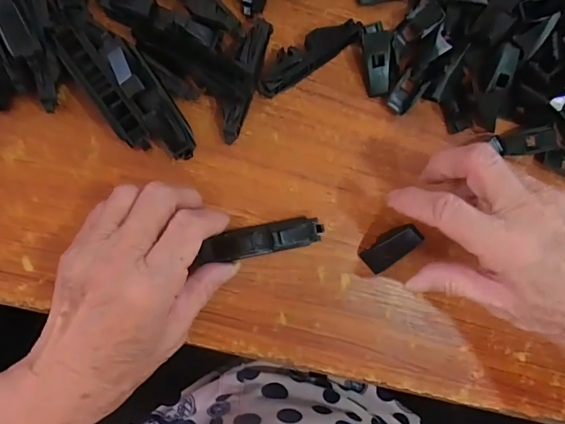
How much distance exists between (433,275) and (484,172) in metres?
0.07

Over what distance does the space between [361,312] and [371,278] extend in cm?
2.4

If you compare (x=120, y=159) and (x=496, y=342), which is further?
(x=496, y=342)

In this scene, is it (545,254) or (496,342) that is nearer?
(545,254)

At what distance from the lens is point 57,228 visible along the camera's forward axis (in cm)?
26.3

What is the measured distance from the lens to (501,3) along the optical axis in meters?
0.30

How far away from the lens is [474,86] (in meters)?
0.30

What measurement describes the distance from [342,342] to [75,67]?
23.9cm

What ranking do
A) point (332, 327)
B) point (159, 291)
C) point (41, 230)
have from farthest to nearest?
point (332, 327) → point (41, 230) → point (159, 291)

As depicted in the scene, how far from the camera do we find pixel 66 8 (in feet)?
0.85

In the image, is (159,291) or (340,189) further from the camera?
(340,189)

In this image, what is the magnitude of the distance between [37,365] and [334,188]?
0.20 metres

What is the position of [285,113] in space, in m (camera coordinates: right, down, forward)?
(0.002, -0.066, 0.291)

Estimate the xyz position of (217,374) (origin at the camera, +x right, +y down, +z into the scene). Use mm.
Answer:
(-55, 140, 371)

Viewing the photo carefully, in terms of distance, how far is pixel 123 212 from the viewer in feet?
0.75

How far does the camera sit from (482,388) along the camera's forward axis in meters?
0.31

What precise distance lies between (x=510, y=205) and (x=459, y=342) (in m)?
0.12

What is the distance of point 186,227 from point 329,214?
0.11 m

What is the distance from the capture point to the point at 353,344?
0.965 ft

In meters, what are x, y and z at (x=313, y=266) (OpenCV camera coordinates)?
(0.021, 0.037, 0.290)

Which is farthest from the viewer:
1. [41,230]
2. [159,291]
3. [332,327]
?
[332,327]

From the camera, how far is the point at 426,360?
0.30 metres

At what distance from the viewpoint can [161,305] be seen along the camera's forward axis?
0.22m
